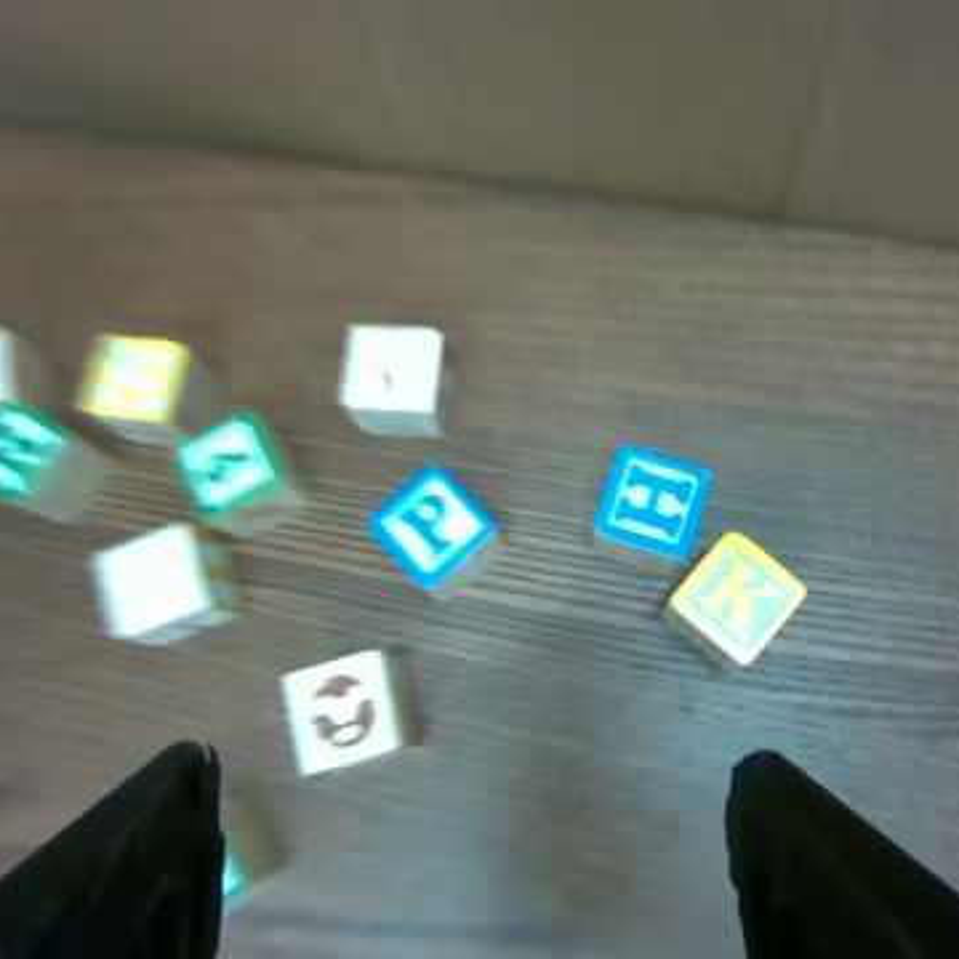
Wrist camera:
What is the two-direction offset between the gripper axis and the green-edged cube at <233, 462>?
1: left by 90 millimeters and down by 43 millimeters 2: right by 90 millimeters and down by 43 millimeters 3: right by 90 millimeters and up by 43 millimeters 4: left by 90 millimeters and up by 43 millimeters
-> 1
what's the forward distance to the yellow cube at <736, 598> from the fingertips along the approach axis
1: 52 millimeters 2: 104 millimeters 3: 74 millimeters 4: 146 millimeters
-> 4
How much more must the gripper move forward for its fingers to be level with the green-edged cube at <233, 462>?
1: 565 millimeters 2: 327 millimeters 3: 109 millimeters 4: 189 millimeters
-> 4
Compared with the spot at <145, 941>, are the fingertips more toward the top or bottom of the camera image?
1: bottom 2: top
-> 2
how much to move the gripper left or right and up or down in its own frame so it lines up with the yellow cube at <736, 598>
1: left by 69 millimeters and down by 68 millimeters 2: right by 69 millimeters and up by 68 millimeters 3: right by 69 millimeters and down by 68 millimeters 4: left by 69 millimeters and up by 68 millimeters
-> 3
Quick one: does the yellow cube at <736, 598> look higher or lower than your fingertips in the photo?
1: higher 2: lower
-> 1
